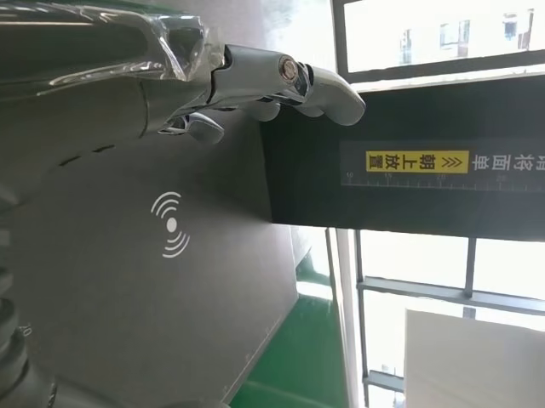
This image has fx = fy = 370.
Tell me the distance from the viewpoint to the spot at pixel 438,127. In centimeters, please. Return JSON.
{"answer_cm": 32.3}
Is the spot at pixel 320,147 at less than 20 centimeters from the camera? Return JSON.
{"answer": false}
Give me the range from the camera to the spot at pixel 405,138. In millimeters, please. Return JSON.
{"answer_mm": 337}
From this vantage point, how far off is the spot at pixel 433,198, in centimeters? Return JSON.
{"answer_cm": 34.5}
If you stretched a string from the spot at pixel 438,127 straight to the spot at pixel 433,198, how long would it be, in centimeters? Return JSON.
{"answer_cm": 6.6}
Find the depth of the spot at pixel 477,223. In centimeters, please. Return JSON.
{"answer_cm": 33.8}
